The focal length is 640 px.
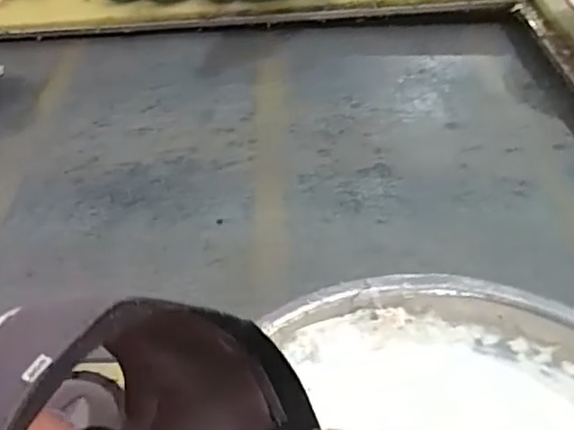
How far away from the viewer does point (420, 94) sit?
97.0cm

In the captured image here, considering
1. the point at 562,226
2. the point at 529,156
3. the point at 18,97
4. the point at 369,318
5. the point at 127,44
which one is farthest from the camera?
the point at 127,44

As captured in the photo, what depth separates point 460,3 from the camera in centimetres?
113.9

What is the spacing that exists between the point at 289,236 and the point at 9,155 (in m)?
0.445

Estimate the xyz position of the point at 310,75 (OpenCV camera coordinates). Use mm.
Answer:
(38, -229, 1030)

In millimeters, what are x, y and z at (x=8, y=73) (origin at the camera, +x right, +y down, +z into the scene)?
(-499, -255, 1107)

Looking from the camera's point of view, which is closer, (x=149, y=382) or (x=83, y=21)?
(x=149, y=382)

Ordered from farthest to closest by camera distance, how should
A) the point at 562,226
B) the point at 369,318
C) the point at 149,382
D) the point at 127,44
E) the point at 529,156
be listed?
1. the point at 127,44
2. the point at 529,156
3. the point at 562,226
4. the point at 369,318
5. the point at 149,382

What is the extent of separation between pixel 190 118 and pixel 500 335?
1.974 feet

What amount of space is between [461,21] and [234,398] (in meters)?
1.013

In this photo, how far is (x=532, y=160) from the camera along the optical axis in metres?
0.837

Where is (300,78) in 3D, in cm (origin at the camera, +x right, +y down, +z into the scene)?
(2.0, -22.1, 102.3)

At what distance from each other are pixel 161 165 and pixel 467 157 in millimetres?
406

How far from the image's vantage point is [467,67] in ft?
3.415

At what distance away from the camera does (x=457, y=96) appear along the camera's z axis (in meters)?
0.968

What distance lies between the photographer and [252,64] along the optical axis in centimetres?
107.2

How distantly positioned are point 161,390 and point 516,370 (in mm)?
285

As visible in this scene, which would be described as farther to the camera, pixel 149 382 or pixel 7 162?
pixel 7 162

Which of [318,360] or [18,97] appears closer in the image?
[318,360]

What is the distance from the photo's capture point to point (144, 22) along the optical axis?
117.3 cm

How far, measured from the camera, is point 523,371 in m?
0.463

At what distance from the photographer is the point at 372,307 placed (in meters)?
0.464

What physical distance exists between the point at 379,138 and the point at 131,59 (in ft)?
1.608
